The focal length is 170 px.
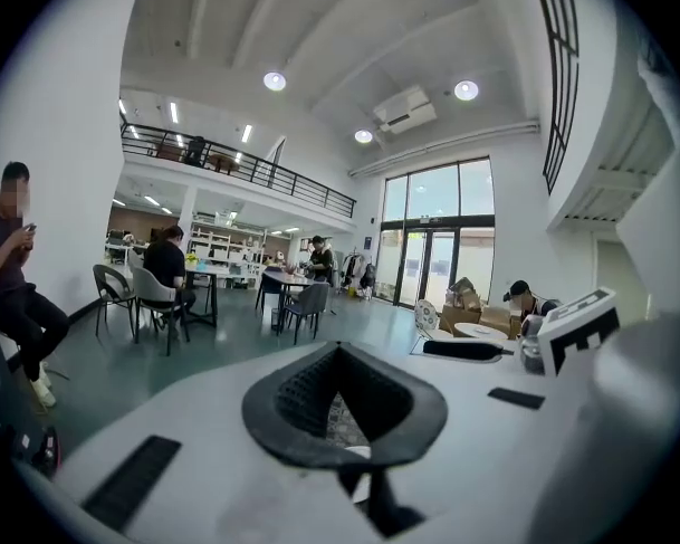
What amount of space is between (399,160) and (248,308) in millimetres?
5353

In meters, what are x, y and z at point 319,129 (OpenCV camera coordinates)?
(-0.597, -4.381, 4.167)

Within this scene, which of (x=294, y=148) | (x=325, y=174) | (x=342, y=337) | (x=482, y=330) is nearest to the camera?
(x=482, y=330)

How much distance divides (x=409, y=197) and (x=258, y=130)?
16.533 ft

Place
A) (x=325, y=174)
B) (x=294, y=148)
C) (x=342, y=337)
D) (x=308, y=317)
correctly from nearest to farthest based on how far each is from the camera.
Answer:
1. (x=342, y=337)
2. (x=308, y=317)
3. (x=294, y=148)
4. (x=325, y=174)

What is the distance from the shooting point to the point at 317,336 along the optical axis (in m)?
2.19

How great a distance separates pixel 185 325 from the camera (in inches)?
52.06

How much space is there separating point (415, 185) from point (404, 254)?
6.875ft

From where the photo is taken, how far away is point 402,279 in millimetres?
4671

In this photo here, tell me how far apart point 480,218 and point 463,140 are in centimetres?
197.5

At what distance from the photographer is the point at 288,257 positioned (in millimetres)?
7392

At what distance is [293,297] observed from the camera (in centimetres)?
235.9

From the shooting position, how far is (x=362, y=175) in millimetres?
5427

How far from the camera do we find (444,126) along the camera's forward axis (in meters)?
3.08

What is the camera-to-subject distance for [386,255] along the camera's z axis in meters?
5.06

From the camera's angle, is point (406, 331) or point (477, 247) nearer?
point (406, 331)

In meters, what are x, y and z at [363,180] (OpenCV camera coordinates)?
(0.870, -3.340, 5.637)

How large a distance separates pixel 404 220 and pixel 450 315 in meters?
2.93

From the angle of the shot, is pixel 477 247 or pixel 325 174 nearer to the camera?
pixel 477 247

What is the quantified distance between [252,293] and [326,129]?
527.6 centimetres

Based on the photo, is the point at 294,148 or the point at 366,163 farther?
the point at 366,163

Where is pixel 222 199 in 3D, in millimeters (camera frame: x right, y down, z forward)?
(-2946, -1808, 3496)

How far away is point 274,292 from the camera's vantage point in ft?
8.24
